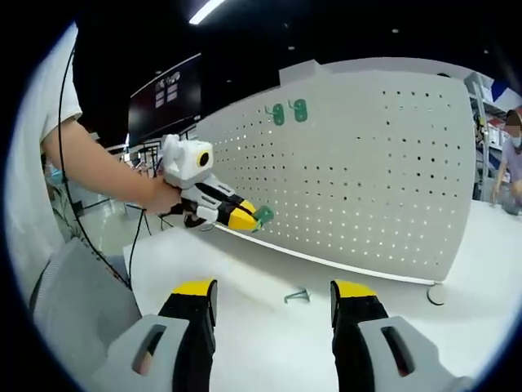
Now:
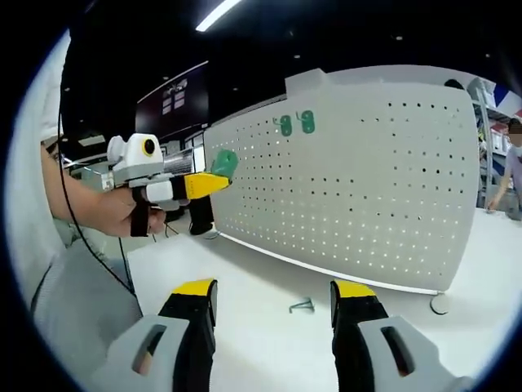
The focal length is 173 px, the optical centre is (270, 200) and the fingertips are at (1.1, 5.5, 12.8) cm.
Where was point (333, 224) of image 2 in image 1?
[327, 213]
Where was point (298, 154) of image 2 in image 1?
[291, 143]
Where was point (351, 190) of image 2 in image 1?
[345, 179]
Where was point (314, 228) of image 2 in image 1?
[308, 217]
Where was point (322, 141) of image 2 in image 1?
[315, 130]
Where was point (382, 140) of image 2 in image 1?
[376, 129]
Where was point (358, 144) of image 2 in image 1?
[352, 133]
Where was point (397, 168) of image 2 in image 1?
[392, 156]
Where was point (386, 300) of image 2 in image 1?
[382, 292]
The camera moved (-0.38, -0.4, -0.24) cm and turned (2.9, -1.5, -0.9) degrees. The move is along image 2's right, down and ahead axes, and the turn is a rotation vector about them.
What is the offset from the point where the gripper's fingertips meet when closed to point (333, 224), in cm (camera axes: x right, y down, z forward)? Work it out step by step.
In image 1: (327, 213)
Lens distortion: small
Corrected for the turn = (327, 213) rotated by (-2.9, 1.5, 0.9) degrees = (332, 223)
Disparity in x = 332 − 333 = -1 px, too small to triangulate
Depth by eye ≈ 31.5 cm
Right of the camera ≈ 11.9 cm
Down from the camera ≈ 4.7 cm
From the fingertips = (right, down, depth) − fingertips = (11.9, 4.7, 31.5) − (1.1, 5.5, 12.8) = (10.8, -0.8, 18.7) cm
Would closing now pinch that exact spot? no
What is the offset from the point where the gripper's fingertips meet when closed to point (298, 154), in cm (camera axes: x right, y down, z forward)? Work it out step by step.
In image 1: (291, 143)
Lens distortion: small
Corrected for the turn = (291, 143) rotated by (-2.9, 1.5, 0.9) degrees = (296, 153)
Disparity in x = 296 − 298 = -2 px, too small to triangulate
Depth by eye ≈ 32.8 cm
Right of the camera ≈ 5.5 cm
Down from the camera ≈ -9.0 cm
From the fingertips = (right, down, depth) − fingertips = (5.5, -9.0, 32.8) − (1.1, 5.5, 12.8) = (4.4, -14.5, 20.0) cm
Would closing now pinch that exact spot? no
